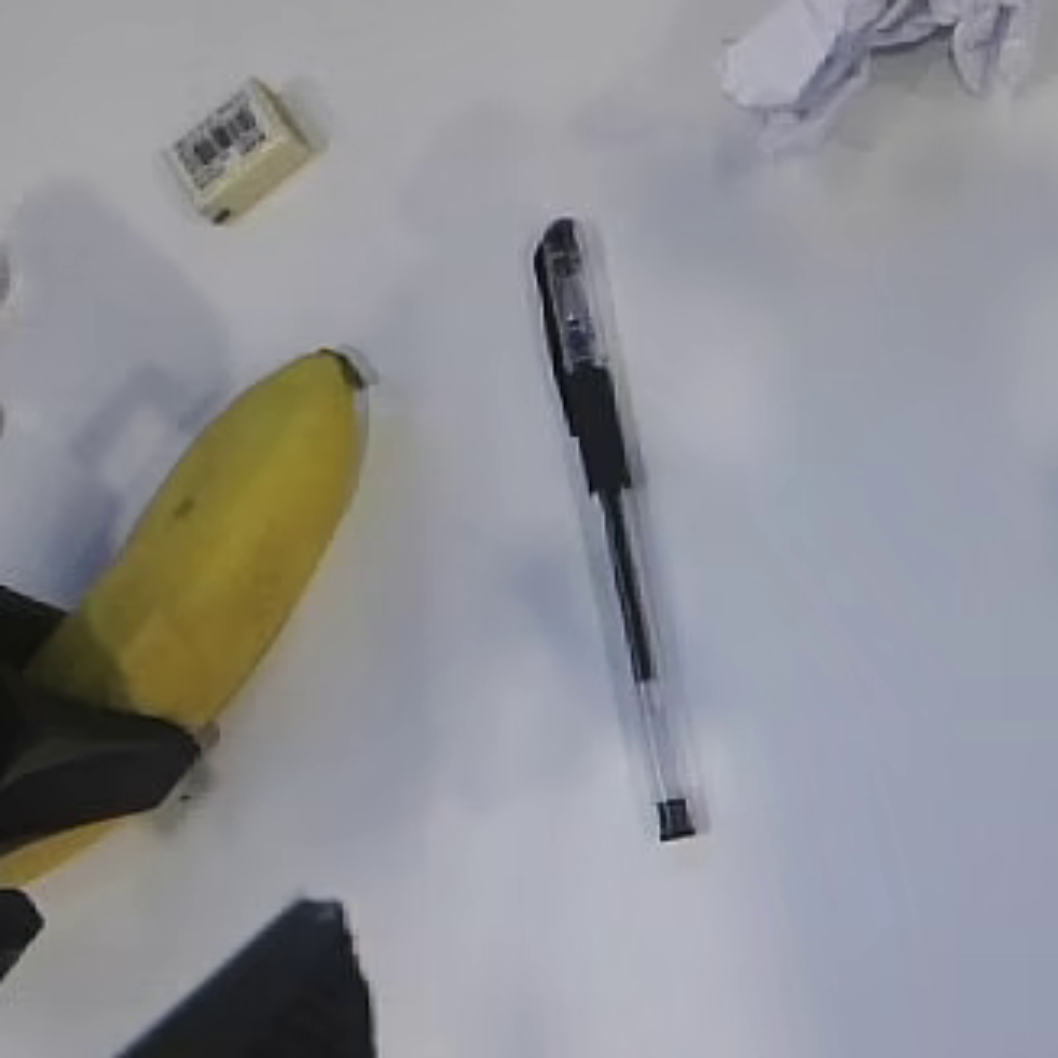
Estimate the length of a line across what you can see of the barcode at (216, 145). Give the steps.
Physical size ≈ 2.4 cm
Edge pixels: (186, 169), (257, 113)
Size in pixels = √((257 − 186)² + (169 − 113)²) = 90 px
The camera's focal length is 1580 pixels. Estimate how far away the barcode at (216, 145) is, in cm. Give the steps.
Depth = focal length × physical size ÷ size in pixels = 1580 × 2.4 ÷ 90 = 42.1 cm
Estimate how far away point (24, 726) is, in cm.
32.2
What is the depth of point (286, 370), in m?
0.383
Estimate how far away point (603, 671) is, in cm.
37.3
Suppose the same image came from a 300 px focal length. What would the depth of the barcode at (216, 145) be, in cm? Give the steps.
Depth = focal length × physical size ÷ size in pixels = 300 × 2.4 ÷ 90 = 8.0 cm
